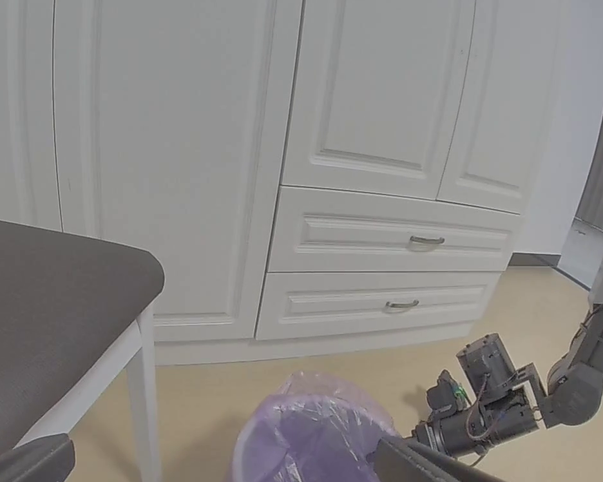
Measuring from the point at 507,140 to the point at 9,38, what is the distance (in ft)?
3.53

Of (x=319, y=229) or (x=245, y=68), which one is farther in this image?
(x=319, y=229)

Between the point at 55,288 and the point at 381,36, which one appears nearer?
the point at 55,288

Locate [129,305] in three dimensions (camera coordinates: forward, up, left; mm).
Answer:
(221, -47, 126)

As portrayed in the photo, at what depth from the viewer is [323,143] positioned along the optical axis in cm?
63.3

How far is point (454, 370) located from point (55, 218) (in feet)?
3.60

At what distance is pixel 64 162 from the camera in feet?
1.50

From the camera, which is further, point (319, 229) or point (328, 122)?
point (319, 229)

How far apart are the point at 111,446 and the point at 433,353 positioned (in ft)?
3.02

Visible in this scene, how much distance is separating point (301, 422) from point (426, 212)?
571mm

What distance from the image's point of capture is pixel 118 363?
24.4cm

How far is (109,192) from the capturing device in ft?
1.67

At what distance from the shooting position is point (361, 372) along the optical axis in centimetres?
85.1

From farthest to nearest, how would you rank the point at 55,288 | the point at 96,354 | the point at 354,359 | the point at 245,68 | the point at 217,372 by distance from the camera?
the point at 354,359
the point at 217,372
the point at 245,68
the point at 55,288
the point at 96,354

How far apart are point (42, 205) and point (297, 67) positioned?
1.659 ft

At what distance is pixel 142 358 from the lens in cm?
29.9

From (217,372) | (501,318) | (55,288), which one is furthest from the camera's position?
(501,318)

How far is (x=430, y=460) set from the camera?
7.4cm

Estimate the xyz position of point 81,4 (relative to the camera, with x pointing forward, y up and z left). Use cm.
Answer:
(37.9, 37.6, 30.7)

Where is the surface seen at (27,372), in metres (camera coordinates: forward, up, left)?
(0.130, -0.070, 0.144)

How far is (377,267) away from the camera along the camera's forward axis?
80.0 centimetres

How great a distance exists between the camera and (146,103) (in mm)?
483

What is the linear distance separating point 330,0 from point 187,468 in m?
0.86
